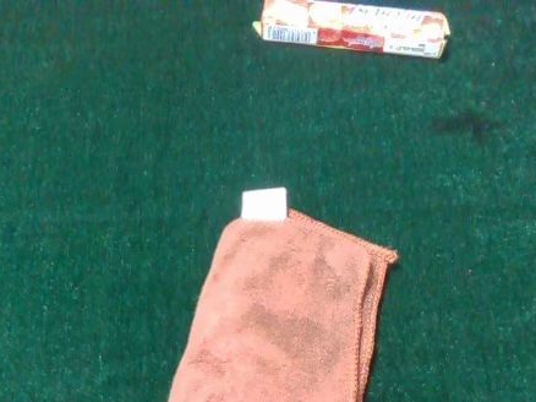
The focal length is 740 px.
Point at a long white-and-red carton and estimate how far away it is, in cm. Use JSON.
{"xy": [354, 27], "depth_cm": 52.3}
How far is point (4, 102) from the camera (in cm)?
51.4
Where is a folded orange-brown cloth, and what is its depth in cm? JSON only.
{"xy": [278, 379], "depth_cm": 37.1}
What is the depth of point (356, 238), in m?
0.433
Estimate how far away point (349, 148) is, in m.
0.487
